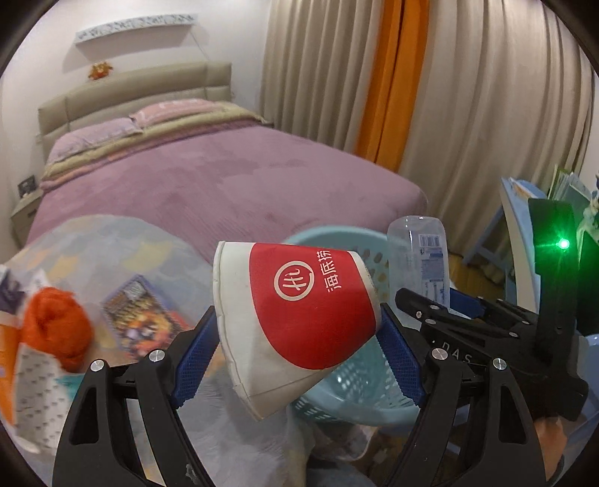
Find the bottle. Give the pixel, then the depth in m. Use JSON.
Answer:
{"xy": [423, 259], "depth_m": 0.184}

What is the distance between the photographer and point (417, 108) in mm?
1227

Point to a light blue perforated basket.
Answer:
[359, 378]

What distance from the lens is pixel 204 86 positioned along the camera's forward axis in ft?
5.264

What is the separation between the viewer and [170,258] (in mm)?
218

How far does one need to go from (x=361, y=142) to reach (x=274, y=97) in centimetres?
110.8

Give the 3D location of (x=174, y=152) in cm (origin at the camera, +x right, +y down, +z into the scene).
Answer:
(-68.5, -52.5, 104.1)

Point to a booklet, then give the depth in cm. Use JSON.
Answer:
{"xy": [146, 311], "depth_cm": 15.3}

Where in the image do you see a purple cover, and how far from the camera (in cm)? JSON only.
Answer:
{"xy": [210, 176], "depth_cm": 81.0}

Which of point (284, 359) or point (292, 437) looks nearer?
point (284, 359)

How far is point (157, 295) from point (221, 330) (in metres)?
0.120

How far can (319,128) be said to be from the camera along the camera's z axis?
182.4 centimetres

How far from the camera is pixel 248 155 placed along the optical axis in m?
1.026

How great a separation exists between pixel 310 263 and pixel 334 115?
1.967 meters

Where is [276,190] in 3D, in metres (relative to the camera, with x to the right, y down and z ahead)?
(-0.081, -0.199, 0.765)

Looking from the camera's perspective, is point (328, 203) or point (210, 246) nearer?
point (210, 246)

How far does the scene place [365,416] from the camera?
0.435ft

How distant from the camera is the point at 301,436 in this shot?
0.397 feet

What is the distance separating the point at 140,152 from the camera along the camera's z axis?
1.050 meters

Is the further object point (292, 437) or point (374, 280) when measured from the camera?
point (374, 280)

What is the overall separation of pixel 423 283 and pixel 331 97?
1925 millimetres
